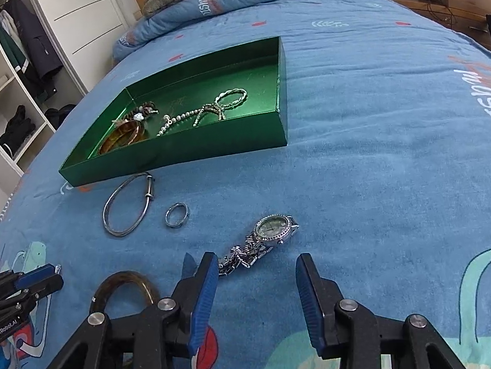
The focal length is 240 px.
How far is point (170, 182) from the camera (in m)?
0.204
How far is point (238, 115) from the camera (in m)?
0.240
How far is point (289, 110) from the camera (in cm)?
22.4
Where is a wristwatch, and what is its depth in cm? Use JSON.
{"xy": [263, 242], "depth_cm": 14.1}
